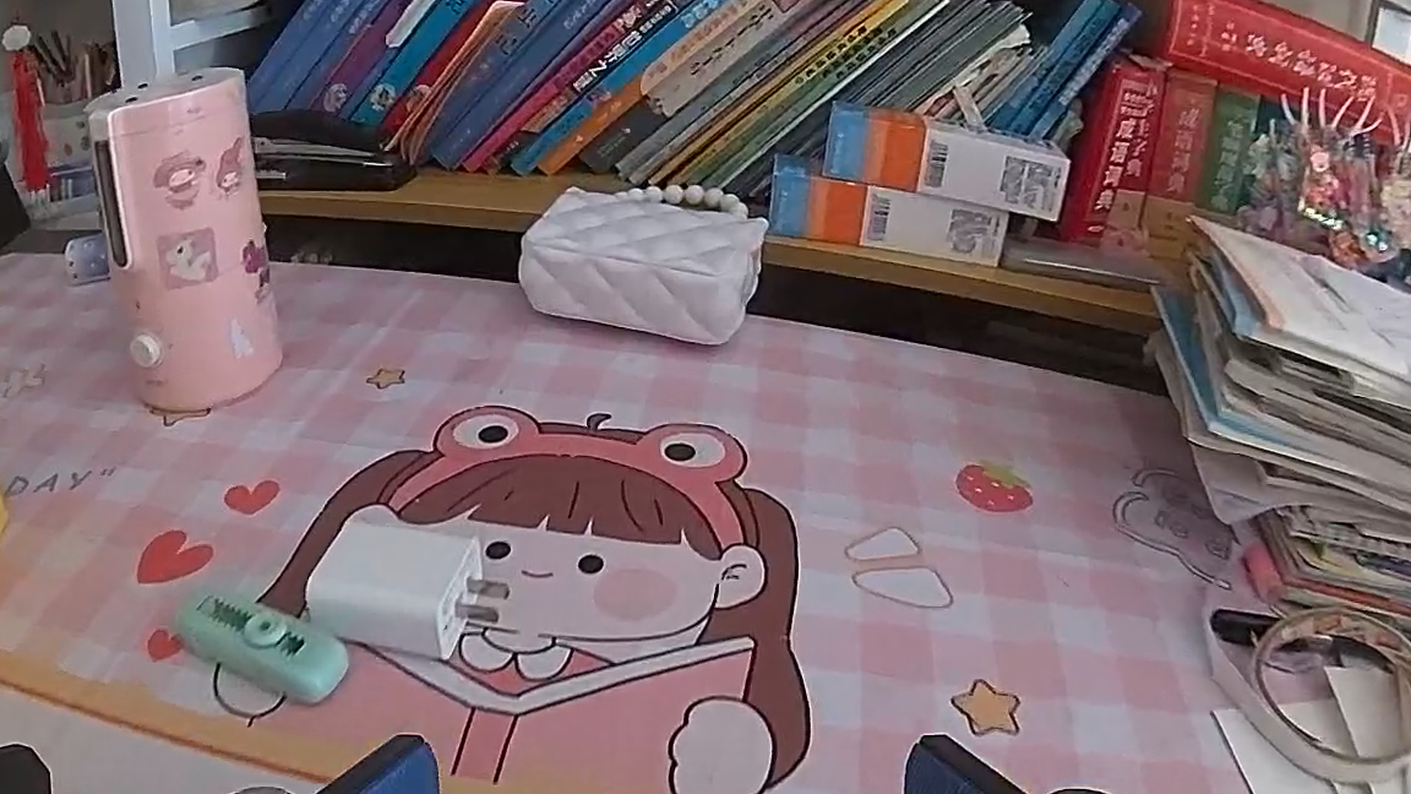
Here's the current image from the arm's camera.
If this photo were flipped upside down, would the white quilted purse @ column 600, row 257 appear above the white charger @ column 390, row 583?

no

Suppose the gripper picks items starting from the bottom of the frame and working up. Which of the white quilted purse or the white charger does it pick first?

the white charger

Suppose a leash fixed at the camera lets a toy go as far as the white quilted purse at most. Could the toy get to the white charger?

yes

Left or right: which direction should I push the white charger to close its gap with the photo's centre line?

right

If you faced the camera, which of your ears, left or right, would be farther from the white charger?

left

If a depth cutoff kept only the closer of the white quilted purse and the white charger, would the white quilted purse be kept?

no

